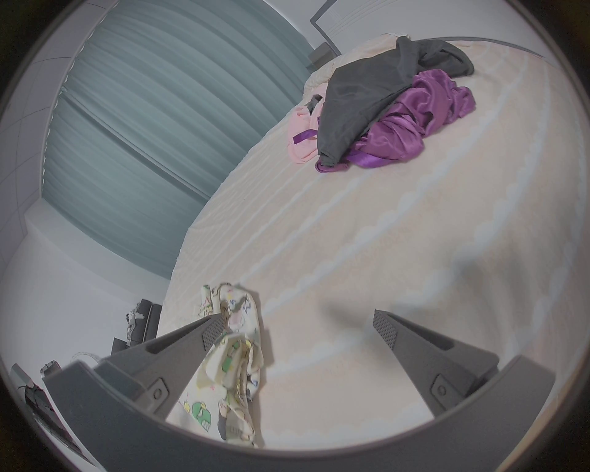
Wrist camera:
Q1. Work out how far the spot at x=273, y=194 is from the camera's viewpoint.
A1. About 356 mm.

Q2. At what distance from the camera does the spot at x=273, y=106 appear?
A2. About 1139 mm.

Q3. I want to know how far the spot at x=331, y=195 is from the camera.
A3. Its depth is about 222 mm.

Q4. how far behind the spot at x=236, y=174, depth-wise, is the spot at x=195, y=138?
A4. It's 234 mm deeper.

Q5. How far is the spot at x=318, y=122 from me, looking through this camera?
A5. 306 mm.

